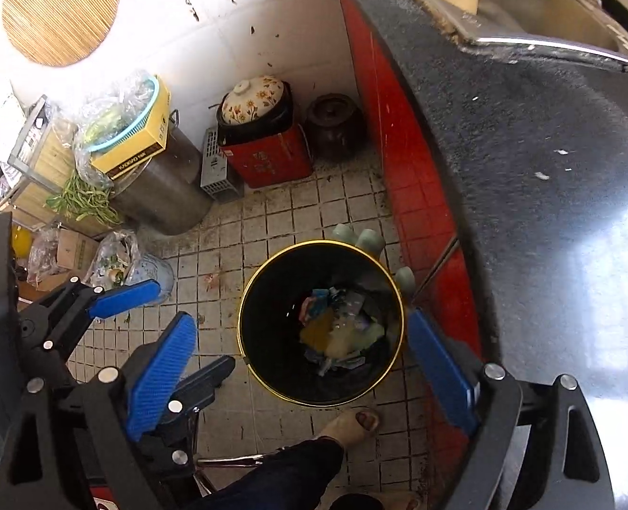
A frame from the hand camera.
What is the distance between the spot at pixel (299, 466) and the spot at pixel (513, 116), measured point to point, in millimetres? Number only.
655
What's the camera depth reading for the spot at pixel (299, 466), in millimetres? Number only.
491
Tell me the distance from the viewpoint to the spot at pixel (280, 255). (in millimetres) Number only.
433
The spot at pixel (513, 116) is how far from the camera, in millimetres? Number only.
140
